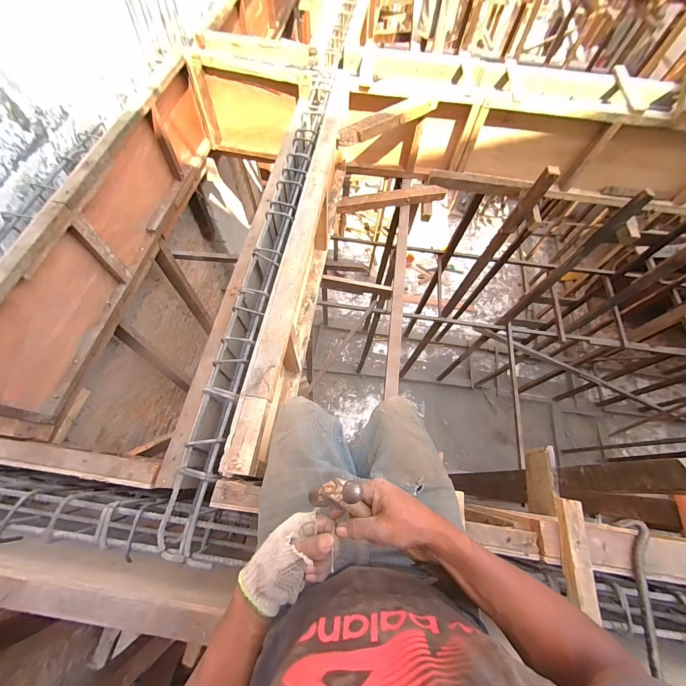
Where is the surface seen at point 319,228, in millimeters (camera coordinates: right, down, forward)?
(-100, -492, 1269)

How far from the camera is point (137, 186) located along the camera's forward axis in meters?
1.21

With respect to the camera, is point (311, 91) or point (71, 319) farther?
point (311, 91)

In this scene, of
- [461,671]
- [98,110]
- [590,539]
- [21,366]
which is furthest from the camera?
[98,110]

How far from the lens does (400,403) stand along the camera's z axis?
65.2 cm

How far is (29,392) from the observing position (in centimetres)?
94.0

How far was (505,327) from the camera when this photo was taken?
101.90 inches

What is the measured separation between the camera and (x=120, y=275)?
3.855ft

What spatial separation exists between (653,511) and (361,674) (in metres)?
1.60

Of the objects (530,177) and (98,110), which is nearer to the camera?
(98,110)

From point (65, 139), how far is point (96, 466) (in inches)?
46.55

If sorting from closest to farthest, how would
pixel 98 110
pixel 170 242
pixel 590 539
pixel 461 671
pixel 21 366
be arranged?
1. pixel 461 671
2. pixel 590 539
3. pixel 21 366
4. pixel 98 110
5. pixel 170 242

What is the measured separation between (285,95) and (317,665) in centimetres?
186.3

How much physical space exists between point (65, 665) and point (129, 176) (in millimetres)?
2457

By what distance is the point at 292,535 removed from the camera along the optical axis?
0.39 metres

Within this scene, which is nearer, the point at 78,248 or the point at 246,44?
the point at 78,248

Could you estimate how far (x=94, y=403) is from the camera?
1495 mm

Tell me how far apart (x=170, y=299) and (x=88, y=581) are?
1673 millimetres

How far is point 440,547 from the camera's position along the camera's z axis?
35.1 centimetres

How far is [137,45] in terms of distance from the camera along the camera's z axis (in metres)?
1.23

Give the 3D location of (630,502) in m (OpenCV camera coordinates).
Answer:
(1.224, 0.679, 1.258)

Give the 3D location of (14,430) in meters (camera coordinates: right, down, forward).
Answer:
(-1.007, 0.267, 0.906)

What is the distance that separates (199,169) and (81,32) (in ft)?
1.85
